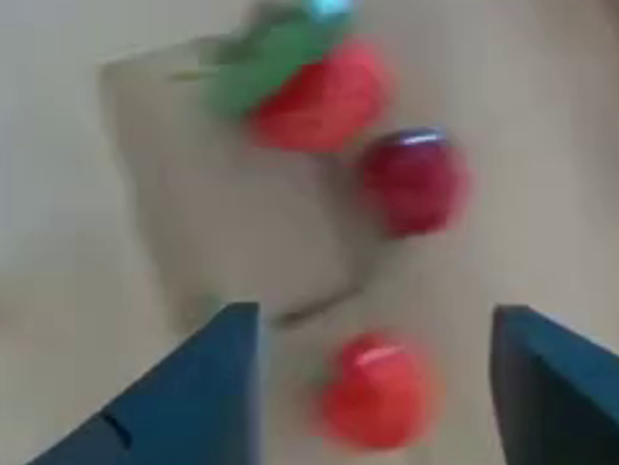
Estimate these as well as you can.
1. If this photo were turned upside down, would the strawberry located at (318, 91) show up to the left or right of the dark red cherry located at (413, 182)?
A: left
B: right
B
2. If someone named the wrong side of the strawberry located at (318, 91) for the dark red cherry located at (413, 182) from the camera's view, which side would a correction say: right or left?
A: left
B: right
B
